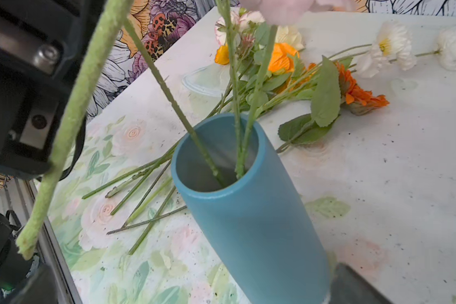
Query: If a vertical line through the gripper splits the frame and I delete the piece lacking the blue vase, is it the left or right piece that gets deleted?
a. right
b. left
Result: b
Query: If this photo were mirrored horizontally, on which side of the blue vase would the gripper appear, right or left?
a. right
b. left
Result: a
